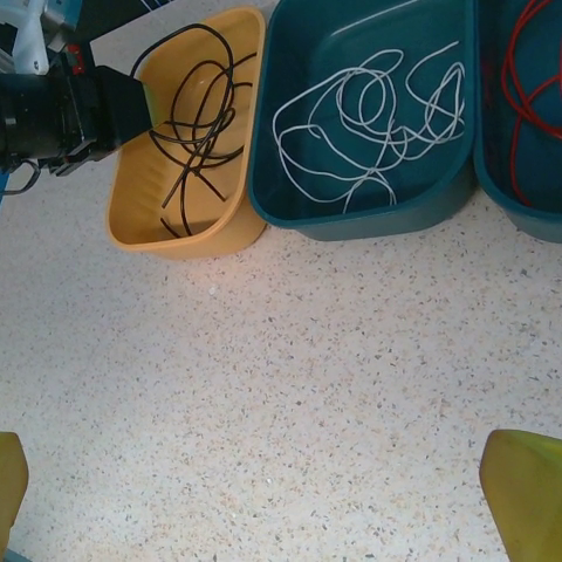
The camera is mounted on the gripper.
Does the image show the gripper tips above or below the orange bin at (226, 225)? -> below
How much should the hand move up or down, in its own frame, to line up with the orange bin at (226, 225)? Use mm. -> down: 47mm
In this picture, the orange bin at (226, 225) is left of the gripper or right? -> left
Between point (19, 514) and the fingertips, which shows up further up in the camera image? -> the fingertips
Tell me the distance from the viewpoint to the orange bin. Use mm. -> 368mm
